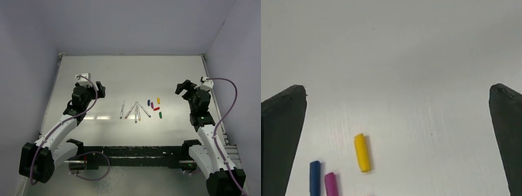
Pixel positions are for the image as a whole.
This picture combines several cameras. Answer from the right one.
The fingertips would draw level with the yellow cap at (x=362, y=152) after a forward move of two inches.
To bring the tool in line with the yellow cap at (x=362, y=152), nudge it left.
